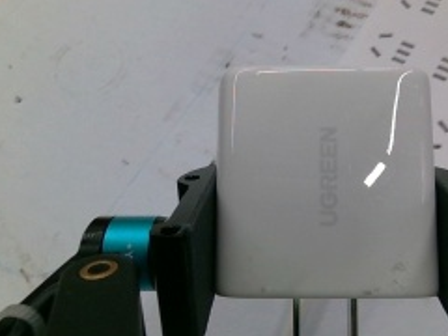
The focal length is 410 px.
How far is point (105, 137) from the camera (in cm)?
26.5
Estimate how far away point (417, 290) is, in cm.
9.0
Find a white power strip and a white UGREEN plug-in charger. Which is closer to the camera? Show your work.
White power strip: at (445, 27), depth ≈ 24.0 cm
White UGREEN plug-in charger: at (325, 168), depth ≈ 9.2 cm
Compare the depths: 9.2 < 24.0
Answer: white UGREEN plug-in charger
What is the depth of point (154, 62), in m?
0.285
